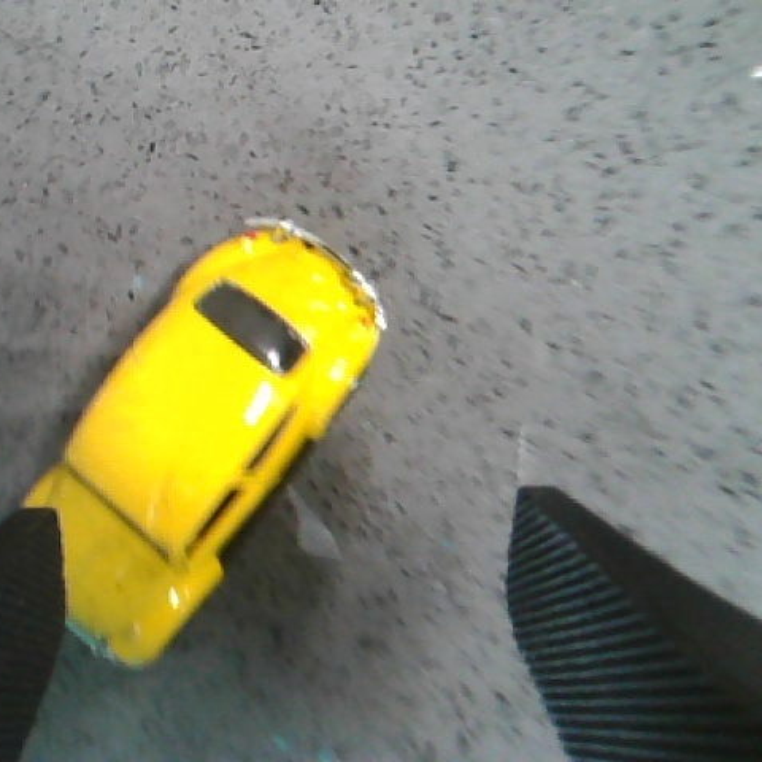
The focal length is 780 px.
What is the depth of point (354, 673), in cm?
19.4
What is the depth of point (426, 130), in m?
0.193
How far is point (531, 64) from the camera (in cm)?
18.8
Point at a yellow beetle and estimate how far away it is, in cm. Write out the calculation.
Pixel: (240, 373)
Opposite edges: (110, 376), (272, 490)
Size in the image = sqrt((272 - 110)**2 + (490 - 376)**2) = 198 px
True size ~ 4.7 cm
Distance = focal length * true size / size in the image = 780 * 4.7 / 198 = 18.5 cm
